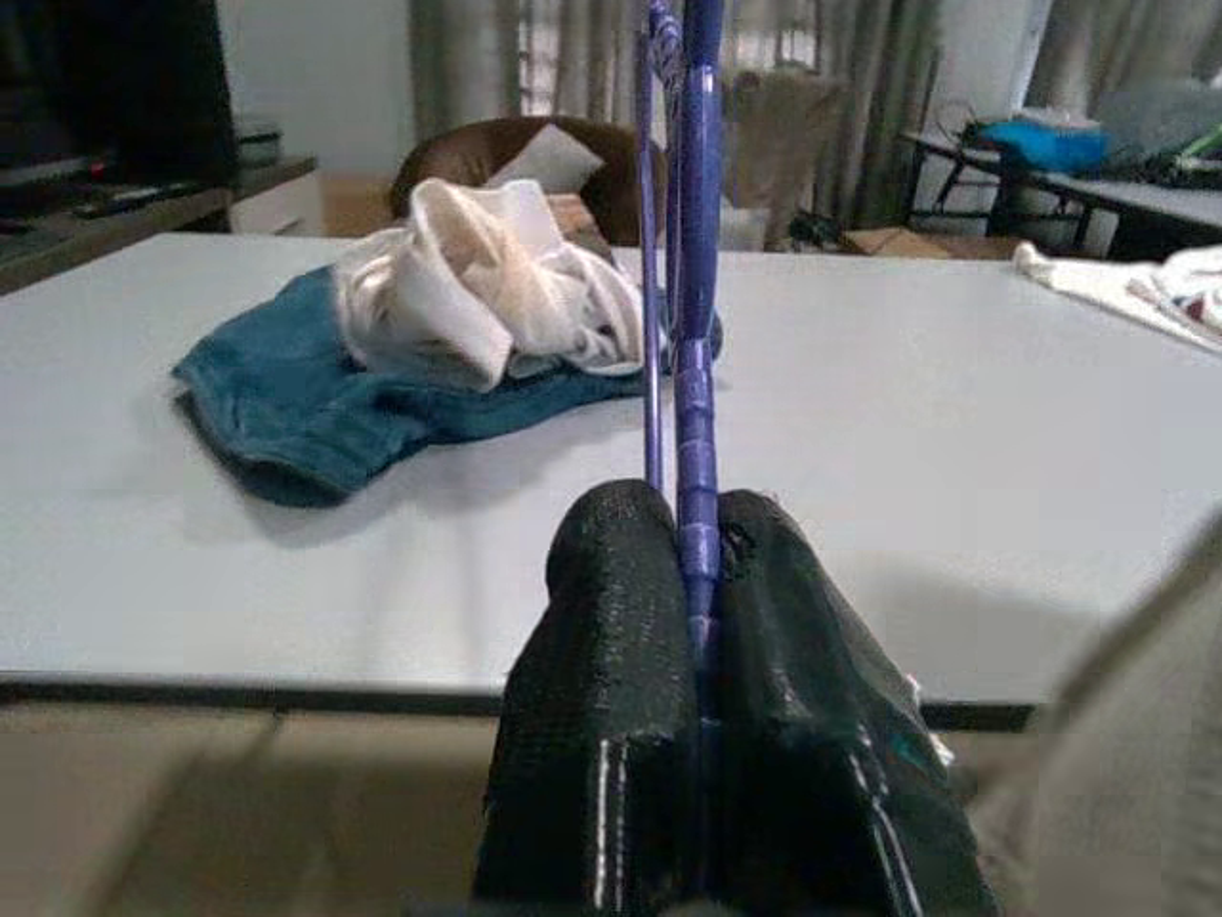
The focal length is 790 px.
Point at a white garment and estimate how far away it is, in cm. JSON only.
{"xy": [461, 297], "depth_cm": 37.0}
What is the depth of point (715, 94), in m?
0.10
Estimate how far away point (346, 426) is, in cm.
34.4
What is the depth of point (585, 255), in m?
0.43
